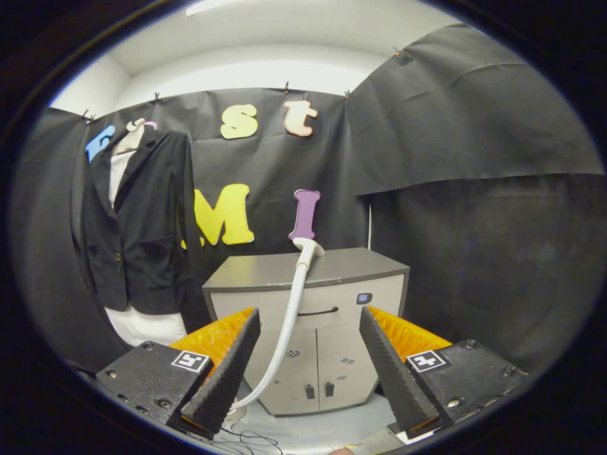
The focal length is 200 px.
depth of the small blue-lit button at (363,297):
18.1 in.
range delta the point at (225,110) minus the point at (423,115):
14.8 in.
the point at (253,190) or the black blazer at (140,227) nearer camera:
The black blazer at (140,227).
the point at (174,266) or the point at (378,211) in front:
The point at (174,266).
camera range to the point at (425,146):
20.6 in.
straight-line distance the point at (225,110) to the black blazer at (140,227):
33.7 in.
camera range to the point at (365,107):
31.9 in.
